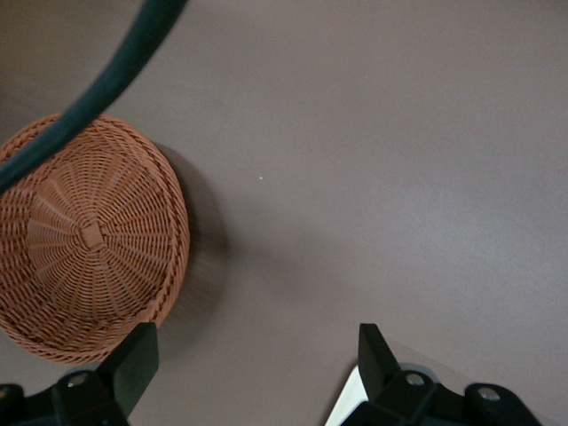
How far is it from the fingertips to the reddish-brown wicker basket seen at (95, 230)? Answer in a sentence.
The Euclidean distance from the gripper fingertips to the reddish-brown wicker basket seen at (95, 230) is 35.4 cm.
